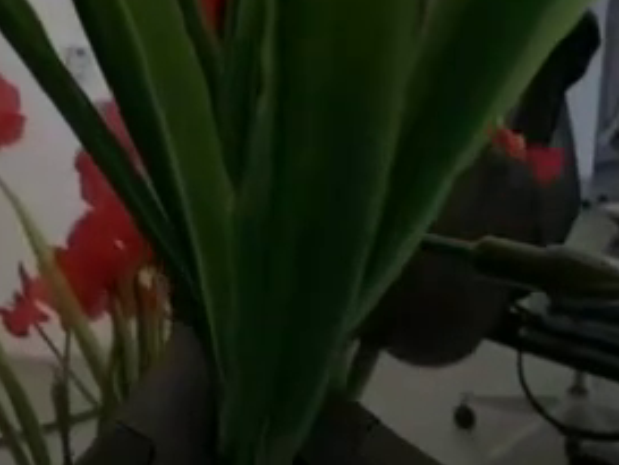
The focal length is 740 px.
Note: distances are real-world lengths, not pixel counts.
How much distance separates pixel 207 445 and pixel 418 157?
0.04m

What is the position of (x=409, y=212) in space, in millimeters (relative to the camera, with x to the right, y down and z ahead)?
(10, -2, 78)

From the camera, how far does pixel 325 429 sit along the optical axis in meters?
0.08

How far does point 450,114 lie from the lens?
0.249ft

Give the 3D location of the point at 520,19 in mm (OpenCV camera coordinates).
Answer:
(19, -20, 74)

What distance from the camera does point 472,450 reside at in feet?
7.48

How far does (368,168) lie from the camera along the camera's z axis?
72mm

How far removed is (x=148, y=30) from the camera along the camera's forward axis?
0.254 ft

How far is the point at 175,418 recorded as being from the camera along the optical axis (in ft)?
0.24

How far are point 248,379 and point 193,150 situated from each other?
2.5cm

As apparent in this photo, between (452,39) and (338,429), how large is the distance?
0.129 feet

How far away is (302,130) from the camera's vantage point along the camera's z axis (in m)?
0.07

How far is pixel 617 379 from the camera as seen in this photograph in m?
0.83

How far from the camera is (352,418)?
7.8 cm

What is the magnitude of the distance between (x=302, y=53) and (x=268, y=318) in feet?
0.09

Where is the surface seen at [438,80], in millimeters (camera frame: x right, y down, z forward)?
(12, -15, 75)
